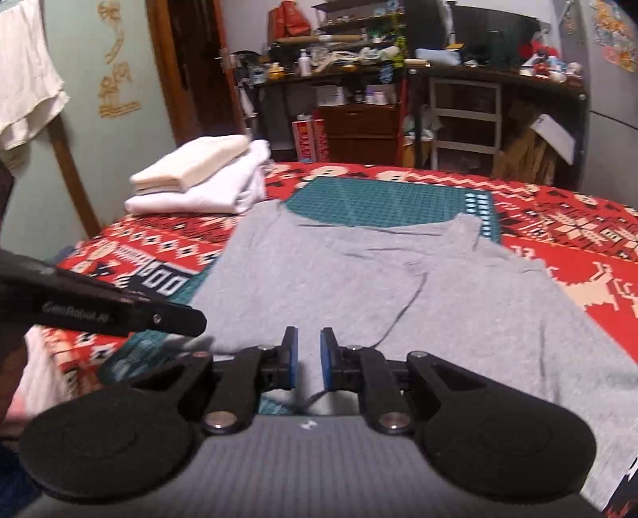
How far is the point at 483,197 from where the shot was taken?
36.7 cm

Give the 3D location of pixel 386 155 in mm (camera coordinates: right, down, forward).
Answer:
(472, -638, 1655)

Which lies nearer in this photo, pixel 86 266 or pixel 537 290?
pixel 537 290

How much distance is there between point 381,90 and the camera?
4.951 ft

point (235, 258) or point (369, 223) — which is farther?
point (369, 223)

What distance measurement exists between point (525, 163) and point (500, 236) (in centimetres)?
139.2

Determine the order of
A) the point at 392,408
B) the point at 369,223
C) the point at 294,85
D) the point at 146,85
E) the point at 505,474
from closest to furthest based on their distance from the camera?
the point at 505,474
the point at 392,408
the point at 369,223
the point at 146,85
the point at 294,85

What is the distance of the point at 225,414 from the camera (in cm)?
5.6

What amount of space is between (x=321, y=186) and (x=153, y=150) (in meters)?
1.426

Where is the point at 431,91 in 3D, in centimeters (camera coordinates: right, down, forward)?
(75.6, -103.9, 147.7)

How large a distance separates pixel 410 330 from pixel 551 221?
292 millimetres

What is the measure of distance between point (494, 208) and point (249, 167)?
1.336 feet

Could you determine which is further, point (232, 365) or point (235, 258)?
point (235, 258)

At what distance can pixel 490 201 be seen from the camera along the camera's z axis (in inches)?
14.08

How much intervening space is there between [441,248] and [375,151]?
1593 millimetres

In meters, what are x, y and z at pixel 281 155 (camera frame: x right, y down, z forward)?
(-0.217, -0.885, 2.372)

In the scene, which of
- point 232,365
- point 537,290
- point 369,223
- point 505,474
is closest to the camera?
point 505,474

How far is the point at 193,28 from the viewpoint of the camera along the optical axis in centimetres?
188.6

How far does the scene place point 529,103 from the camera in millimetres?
1096

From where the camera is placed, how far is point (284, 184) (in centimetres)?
50.6

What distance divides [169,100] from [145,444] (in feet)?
6.115

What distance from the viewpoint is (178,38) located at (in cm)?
194.7

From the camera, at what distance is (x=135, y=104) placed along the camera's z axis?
4.102 feet
